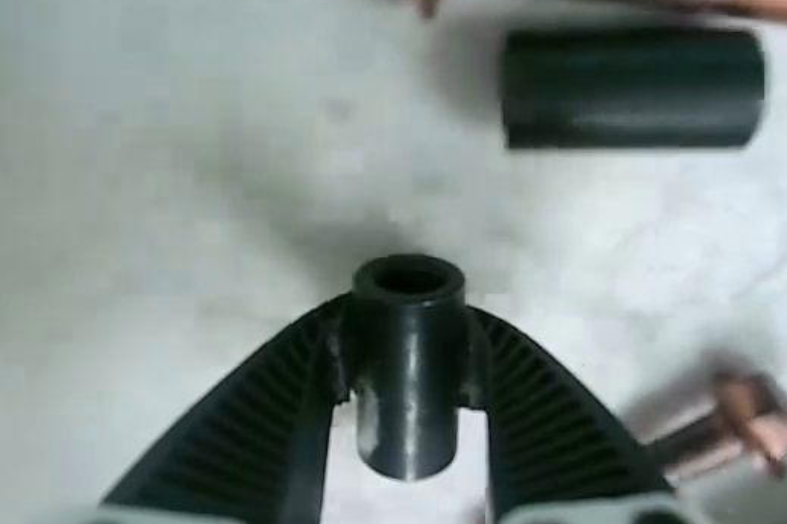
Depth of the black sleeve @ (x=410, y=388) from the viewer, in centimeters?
11.1 cm.
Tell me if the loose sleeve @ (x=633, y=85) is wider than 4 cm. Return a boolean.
False
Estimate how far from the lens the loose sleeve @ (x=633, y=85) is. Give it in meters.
Around 0.094 m.
